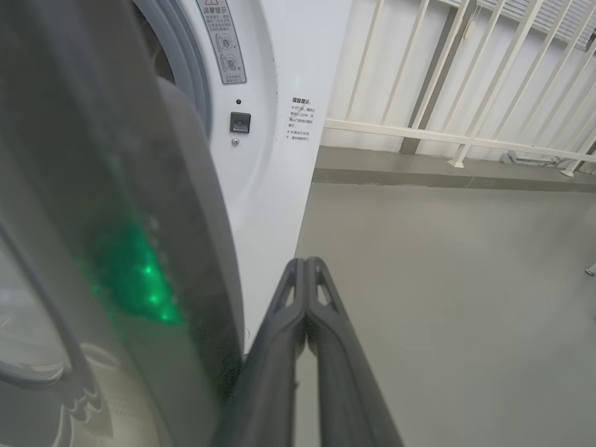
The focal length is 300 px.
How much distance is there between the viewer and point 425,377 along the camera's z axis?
664mm

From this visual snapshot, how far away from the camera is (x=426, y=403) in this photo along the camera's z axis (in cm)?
61.2

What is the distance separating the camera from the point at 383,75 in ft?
4.547

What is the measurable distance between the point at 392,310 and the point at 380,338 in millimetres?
113

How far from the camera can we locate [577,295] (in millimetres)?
1036

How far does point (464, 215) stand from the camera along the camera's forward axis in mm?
1411

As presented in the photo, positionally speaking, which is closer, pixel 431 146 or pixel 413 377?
pixel 413 377

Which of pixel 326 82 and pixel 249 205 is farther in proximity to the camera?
pixel 249 205

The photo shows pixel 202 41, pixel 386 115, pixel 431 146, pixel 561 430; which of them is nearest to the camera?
pixel 202 41

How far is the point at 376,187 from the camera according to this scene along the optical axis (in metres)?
1.495

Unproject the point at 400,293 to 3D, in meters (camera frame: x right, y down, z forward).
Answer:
(0.307, 0.210, 0.884)

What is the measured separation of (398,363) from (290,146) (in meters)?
0.580

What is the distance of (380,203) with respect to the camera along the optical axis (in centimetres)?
135.1

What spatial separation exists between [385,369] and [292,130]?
575 mm

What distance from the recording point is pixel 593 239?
146.5cm

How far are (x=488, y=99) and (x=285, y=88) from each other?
5.657ft

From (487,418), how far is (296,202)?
637 mm

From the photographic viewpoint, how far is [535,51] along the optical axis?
5.127 ft

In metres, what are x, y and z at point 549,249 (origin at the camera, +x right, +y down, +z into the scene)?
(1.125, 0.114, 1.285)

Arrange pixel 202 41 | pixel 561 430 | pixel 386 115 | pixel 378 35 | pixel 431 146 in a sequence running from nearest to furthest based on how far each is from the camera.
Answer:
pixel 202 41 < pixel 561 430 < pixel 378 35 < pixel 386 115 < pixel 431 146

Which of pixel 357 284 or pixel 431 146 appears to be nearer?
pixel 357 284

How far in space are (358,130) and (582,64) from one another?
4.833 feet

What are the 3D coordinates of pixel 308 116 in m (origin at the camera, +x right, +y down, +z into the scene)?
(0.013, -0.123, 0.355)
